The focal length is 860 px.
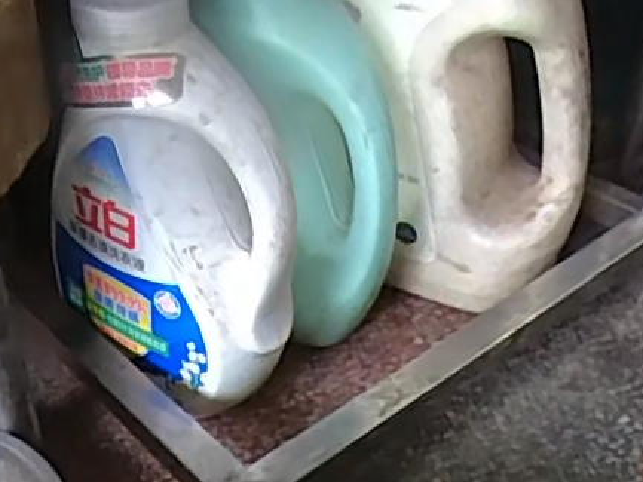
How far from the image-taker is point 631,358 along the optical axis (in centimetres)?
64.4

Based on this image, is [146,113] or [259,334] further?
[259,334]

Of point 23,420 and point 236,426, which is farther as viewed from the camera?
point 236,426

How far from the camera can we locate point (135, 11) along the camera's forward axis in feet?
1.441

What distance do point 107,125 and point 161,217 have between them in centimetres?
5.9

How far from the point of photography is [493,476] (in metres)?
0.544

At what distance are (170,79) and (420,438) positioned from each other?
0.283m

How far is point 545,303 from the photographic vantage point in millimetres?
571

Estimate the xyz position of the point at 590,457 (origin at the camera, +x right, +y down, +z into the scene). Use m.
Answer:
(0.166, 0.136, 0.564)

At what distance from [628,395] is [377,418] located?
218mm

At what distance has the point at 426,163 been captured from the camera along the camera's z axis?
0.609m

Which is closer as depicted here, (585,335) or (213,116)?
(213,116)

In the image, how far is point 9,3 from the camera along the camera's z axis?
1.272ft

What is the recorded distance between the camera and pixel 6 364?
47.3cm

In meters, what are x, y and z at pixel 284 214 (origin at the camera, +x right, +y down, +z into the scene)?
(-0.020, -0.014, 0.461)

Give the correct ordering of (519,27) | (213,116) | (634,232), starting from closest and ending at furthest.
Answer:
(213,116) → (519,27) → (634,232)

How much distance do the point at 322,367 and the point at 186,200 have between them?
191 mm

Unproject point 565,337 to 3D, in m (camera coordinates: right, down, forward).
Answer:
(0.175, 0.071, 0.656)

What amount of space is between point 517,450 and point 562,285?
4.40 inches

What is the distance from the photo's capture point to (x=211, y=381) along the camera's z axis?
514 mm

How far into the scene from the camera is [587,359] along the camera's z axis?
0.639 m

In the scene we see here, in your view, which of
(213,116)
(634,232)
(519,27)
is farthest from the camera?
(634,232)

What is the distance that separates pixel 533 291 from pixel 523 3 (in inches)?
7.11
